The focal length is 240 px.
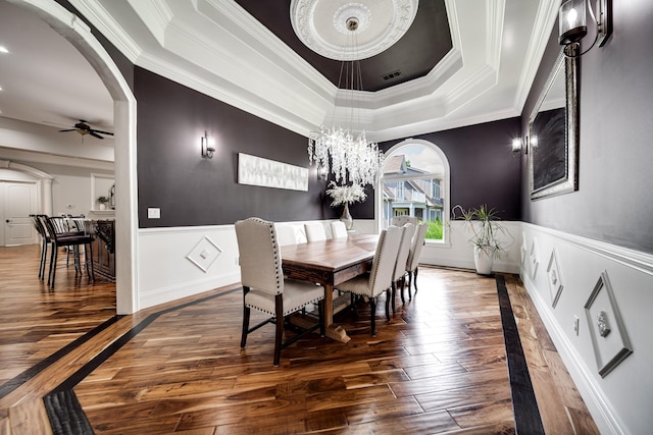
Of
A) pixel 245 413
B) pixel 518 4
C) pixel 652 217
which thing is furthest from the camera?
pixel 518 4

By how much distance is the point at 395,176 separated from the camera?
5.40 metres

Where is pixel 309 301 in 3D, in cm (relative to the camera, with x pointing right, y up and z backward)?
(-13, -67, -193)

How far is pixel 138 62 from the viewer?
2674 millimetres

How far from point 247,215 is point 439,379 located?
3221 millimetres

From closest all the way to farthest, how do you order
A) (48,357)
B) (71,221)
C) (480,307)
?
1. (48,357)
2. (480,307)
3. (71,221)

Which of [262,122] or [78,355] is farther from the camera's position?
[262,122]

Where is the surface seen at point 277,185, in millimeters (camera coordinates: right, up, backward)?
(-889, 568, -4344)

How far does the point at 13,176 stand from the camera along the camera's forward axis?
709 centimetres

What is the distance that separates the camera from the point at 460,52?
3189 mm

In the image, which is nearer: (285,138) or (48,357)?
(48,357)

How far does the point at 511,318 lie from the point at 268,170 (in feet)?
12.5

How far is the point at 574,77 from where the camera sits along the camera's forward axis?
1621 mm

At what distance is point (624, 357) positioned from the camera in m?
1.05

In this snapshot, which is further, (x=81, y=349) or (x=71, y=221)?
(x=71, y=221)

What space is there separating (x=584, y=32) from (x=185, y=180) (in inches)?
145

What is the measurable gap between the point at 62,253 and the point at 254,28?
25.5ft

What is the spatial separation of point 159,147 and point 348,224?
3.09 meters

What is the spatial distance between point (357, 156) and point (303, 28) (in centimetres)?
168

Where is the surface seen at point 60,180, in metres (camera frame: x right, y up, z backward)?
(-8.30, 1.15, -7.55)

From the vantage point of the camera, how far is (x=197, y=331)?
85.4 inches

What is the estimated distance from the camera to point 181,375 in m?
1.58

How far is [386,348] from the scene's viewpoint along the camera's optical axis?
191 cm
